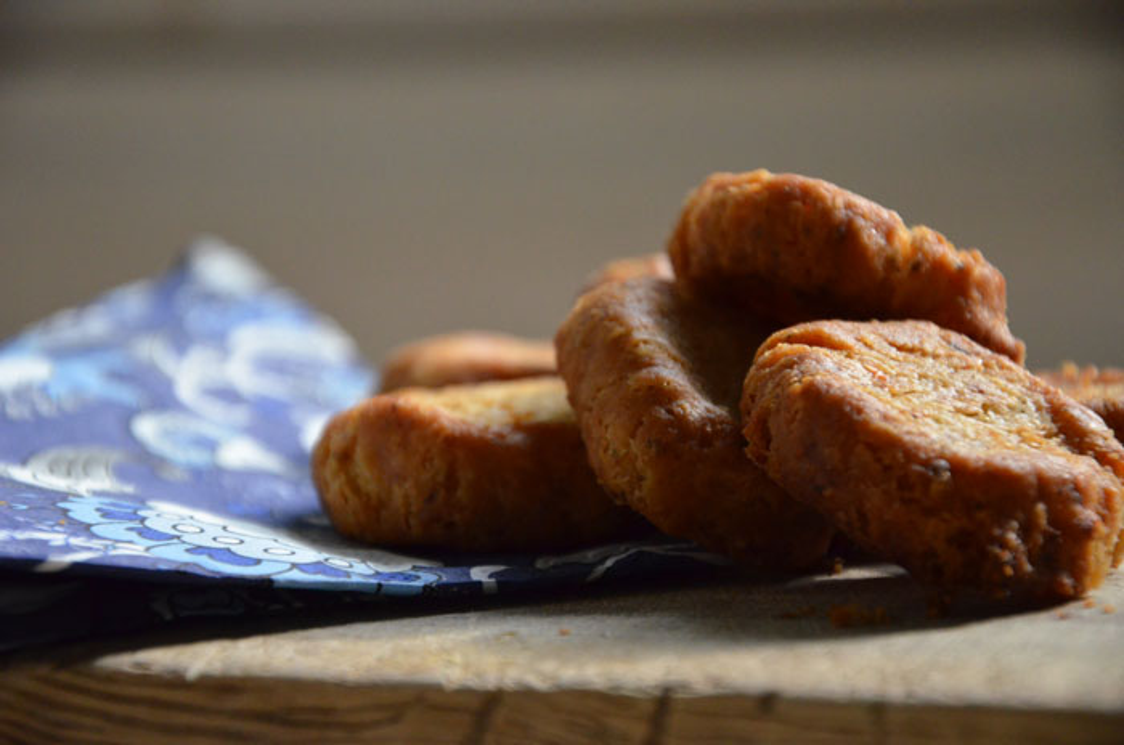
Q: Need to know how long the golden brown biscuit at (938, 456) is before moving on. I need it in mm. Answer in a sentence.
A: The real-world length of the golden brown biscuit at (938, 456) comes to approximately 53 mm.
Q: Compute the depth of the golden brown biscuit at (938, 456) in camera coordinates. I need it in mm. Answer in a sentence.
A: Seen from the camera, the golden brown biscuit at (938, 456) lies at a depth of 224 mm.
